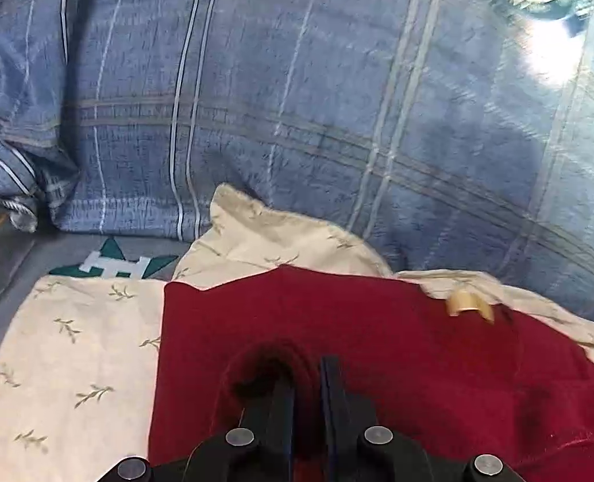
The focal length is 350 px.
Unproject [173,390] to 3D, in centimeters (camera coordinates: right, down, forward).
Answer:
(-5.9, 6.9, 14.8)

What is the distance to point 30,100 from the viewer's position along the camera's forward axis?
0.215 metres

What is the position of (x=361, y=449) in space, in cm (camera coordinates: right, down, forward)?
(1.4, 4.7, 6.9)

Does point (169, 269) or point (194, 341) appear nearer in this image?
point (194, 341)

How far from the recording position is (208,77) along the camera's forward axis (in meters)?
0.231

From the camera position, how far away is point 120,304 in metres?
0.216

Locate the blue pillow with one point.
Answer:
[302,85]

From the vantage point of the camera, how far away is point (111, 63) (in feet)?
0.754

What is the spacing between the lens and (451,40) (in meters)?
0.220

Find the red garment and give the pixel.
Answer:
(417,361)

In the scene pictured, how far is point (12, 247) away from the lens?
22.7 centimetres

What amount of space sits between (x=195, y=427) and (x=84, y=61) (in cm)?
28.3

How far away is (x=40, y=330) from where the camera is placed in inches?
7.48

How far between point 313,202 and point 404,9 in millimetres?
169

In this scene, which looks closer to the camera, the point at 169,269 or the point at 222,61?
the point at 222,61

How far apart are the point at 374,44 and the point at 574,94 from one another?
193 millimetres

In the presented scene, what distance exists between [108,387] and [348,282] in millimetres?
171

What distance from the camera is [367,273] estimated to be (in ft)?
0.938

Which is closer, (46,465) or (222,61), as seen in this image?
(46,465)
